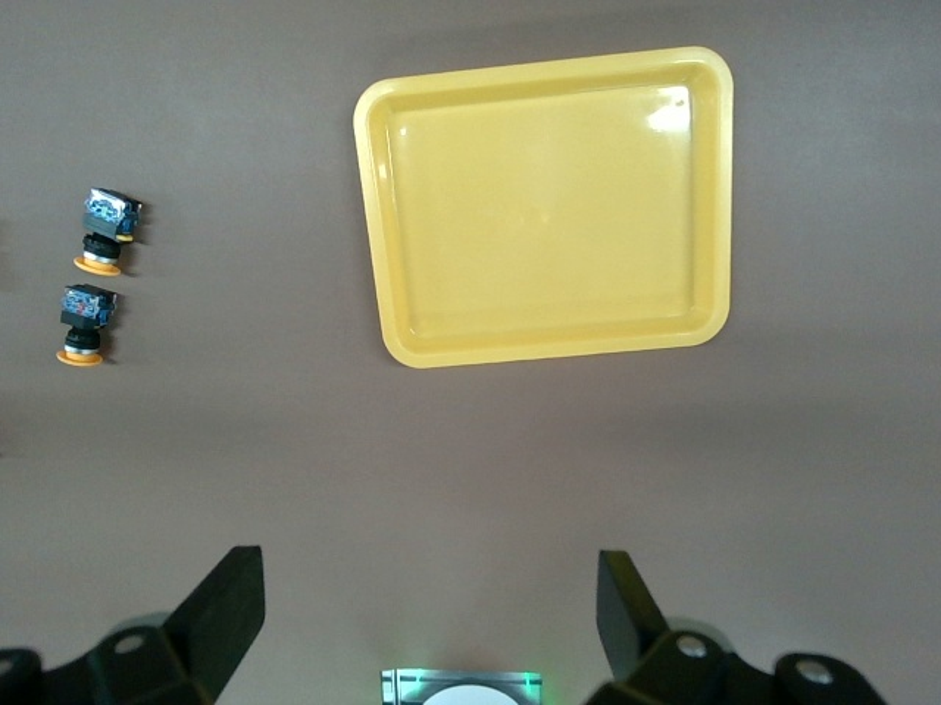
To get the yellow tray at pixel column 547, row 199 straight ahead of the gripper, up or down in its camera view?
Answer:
I'd say up.
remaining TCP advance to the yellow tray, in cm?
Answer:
40 centimetres forward.
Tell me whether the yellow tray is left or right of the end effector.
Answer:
right
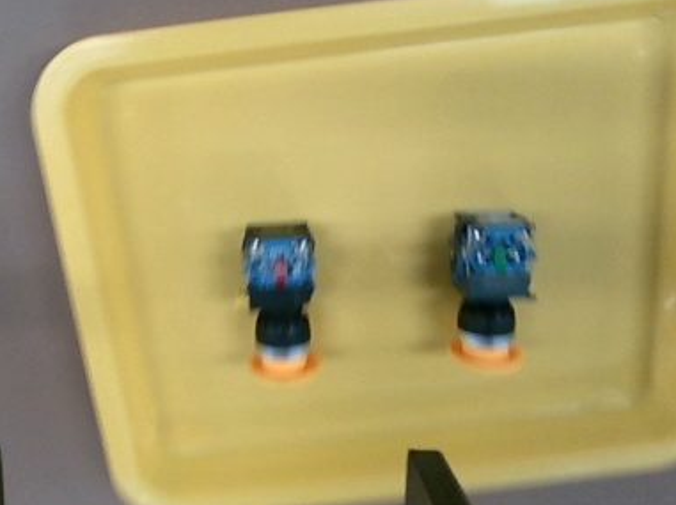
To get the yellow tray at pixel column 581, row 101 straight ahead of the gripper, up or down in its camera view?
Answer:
I'd say up.
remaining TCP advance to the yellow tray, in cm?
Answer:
19 centimetres forward.
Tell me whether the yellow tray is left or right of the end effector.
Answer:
right
